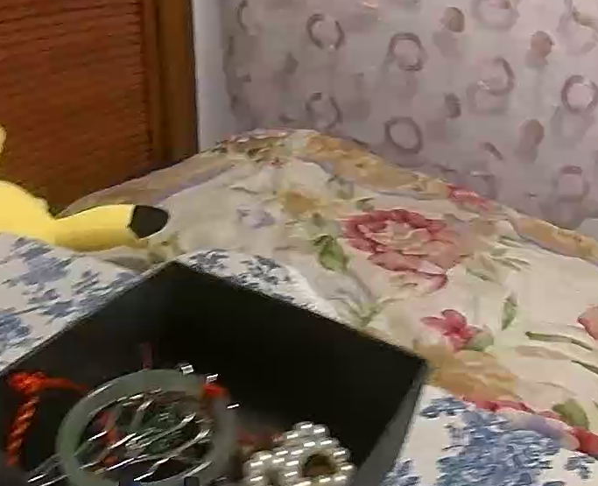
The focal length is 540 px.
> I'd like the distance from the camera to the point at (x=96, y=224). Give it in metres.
0.68 metres
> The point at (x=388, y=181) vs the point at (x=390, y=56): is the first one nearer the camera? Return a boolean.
True
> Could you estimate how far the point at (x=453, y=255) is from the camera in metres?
1.05 metres
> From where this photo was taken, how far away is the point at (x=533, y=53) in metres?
1.73 metres
